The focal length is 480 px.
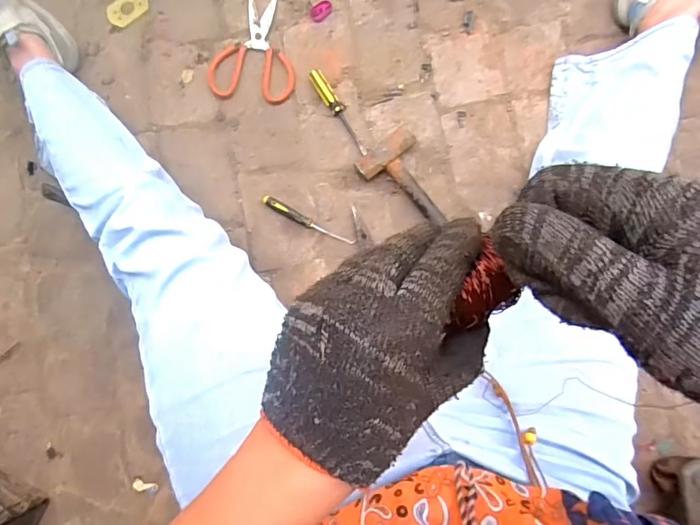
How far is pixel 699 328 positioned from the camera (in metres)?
0.173

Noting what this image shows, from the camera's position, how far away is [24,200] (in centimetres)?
77.0

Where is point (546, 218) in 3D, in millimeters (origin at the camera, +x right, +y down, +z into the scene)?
(78, -17, 200)

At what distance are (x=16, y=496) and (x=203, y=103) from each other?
26.38 inches

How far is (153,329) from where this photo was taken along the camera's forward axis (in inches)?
18.99

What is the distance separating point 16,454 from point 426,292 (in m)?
0.793

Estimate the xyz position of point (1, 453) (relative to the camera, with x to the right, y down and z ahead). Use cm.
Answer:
(-53.9, 29.6, 71.1)

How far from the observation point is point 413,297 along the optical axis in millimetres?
218

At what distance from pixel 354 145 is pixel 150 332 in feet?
1.517

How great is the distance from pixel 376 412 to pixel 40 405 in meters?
0.735

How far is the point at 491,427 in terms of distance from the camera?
1.511 feet

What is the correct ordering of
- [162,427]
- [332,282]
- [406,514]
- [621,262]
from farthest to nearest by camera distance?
[162,427]
[406,514]
[332,282]
[621,262]

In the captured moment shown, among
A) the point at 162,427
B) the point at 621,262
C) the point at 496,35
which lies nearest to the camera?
the point at 621,262

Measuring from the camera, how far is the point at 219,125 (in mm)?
800

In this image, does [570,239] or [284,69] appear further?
[284,69]

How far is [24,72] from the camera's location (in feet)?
2.124

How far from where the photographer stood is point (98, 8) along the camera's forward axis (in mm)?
797

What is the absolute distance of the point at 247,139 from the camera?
79.8cm

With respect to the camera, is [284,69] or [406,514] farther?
[284,69]

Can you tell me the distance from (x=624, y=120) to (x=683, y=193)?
58.7cm

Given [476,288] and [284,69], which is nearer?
[476,288]

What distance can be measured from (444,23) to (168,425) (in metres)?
0.751

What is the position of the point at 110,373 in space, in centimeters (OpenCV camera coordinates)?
(-38.4, 17.8, 74.7)
